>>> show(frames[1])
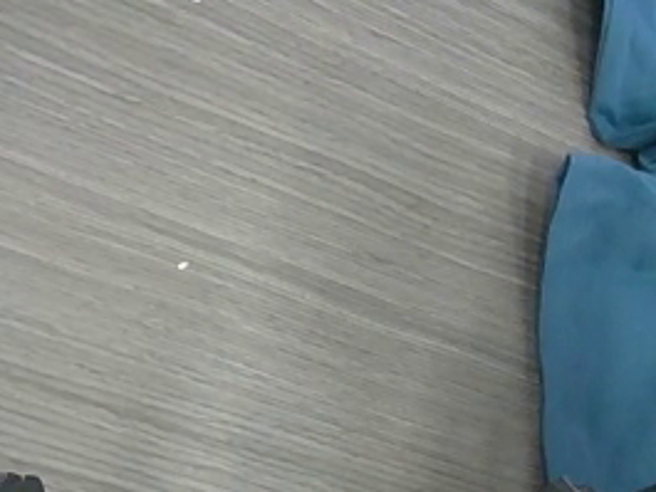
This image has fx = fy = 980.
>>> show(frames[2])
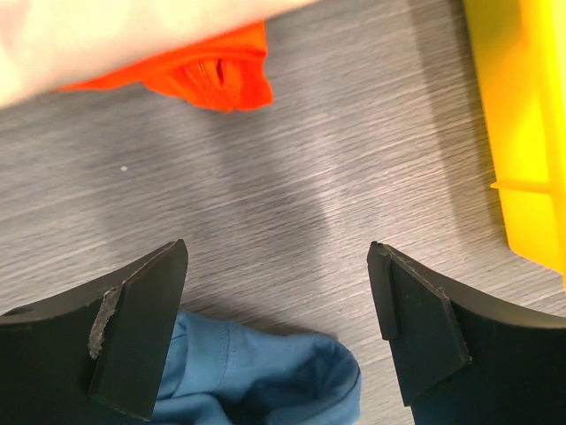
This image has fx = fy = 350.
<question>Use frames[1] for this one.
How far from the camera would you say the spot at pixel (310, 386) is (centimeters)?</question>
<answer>That's 34.9 centimeters.</answer>
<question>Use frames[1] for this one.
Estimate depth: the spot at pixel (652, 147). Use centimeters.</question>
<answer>Maybe 42.0 centimeters.</answer>
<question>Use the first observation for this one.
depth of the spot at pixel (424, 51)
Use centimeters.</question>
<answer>It's roughly 40.4 centimeters from the lens.</answer>
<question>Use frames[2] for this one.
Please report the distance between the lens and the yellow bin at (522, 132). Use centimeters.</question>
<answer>I'd say 16.4 centimeters.</answer>
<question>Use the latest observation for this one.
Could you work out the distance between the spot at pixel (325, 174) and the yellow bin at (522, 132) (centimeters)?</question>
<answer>The distance is about 9.6 centimeters.</answer>
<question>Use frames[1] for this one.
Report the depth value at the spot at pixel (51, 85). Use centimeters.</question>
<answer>34.1 centimeters.</answer>
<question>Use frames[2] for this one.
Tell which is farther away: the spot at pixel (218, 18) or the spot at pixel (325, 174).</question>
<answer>the spot at pixel (325, 174)</answer>
